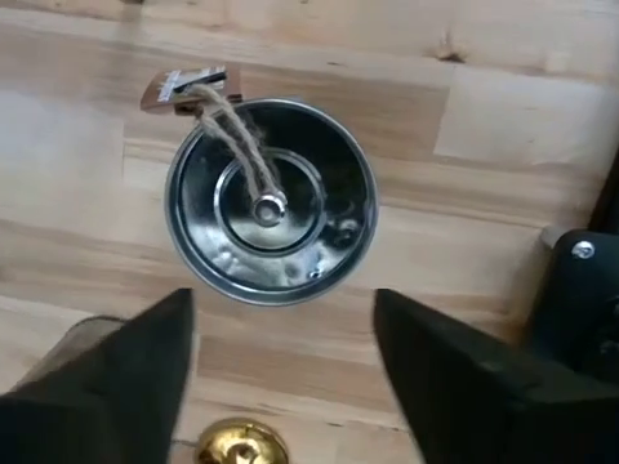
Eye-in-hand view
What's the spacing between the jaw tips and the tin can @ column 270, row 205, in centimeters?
4.5
